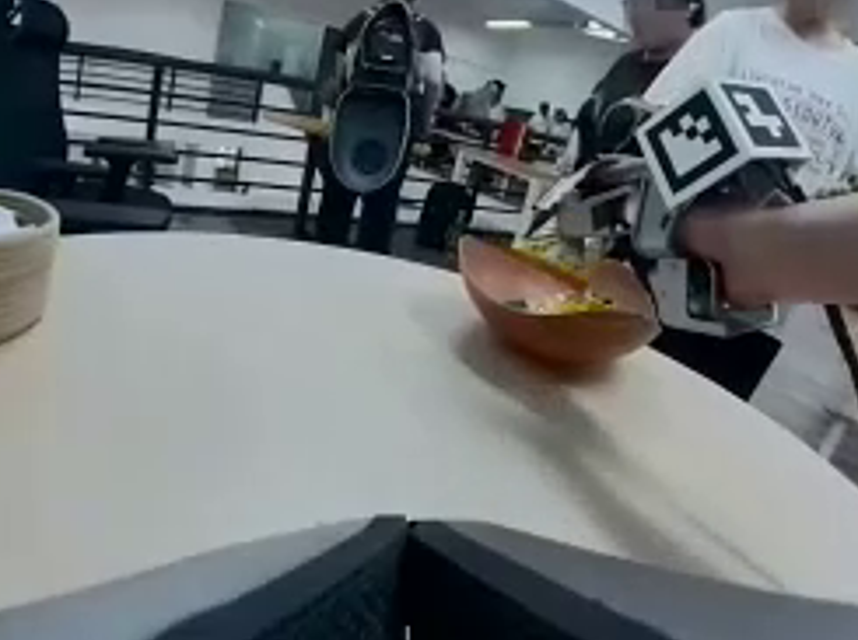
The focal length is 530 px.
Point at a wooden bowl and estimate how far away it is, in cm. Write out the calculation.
Location: (576, 340)
Edge pixels: (469, 294), (656, 327)
Span in the image = sqrt((656 - 469)^2 + (327 - 294)^2) = 190 px
Real span: about 19.1 cm
Depth = focal length * real span / span in the image = 530 * 19.1 / 190 = 53.3 cm
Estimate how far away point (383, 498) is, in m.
0.32
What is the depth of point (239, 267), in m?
0.64
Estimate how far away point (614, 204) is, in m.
0.39
